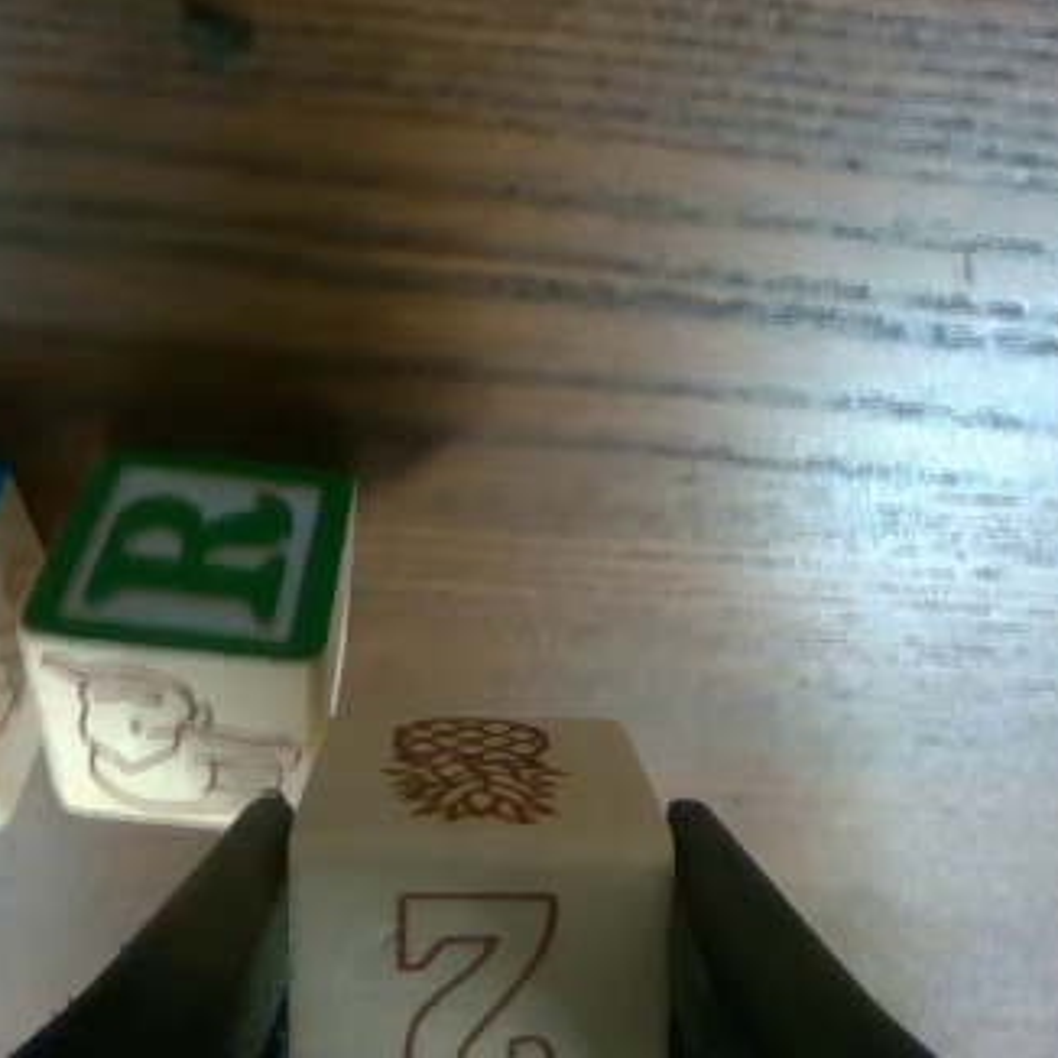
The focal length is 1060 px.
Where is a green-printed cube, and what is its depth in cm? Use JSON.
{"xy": [183, 621], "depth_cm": 10.2}
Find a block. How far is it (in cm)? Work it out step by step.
Pixel: (478, 845)
Endpoints: (290, 887), (670, 887)
Apparent span = 670 - 290 = 380 px
Real span ≈ 2.8 cm
Depth = focal length · real span / apparent span = 1060 · 2.8 / 380 = 7.8 cm
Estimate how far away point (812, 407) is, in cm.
11.7
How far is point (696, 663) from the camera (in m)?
0.145
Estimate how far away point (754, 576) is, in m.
0.134
